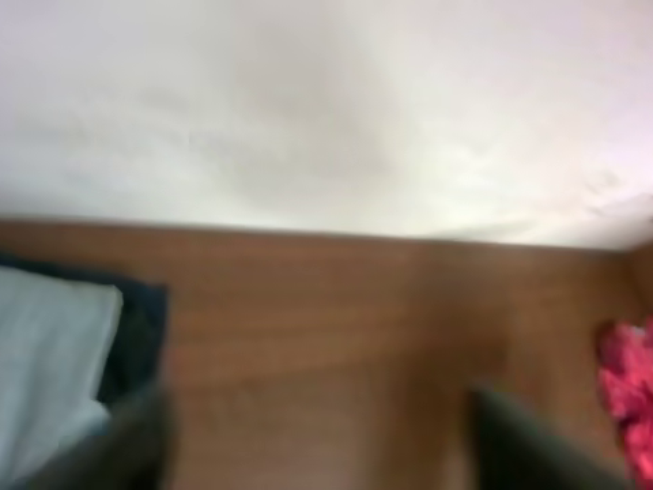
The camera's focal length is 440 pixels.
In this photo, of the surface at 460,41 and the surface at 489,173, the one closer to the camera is the surface at 460,41.
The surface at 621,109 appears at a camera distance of 15in.
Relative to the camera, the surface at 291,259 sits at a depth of 19in.
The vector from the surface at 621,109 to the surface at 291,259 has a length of 13in.
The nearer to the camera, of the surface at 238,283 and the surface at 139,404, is the surface at 139,404.
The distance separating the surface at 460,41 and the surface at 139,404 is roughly 11in.
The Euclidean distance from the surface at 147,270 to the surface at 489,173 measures 14in.
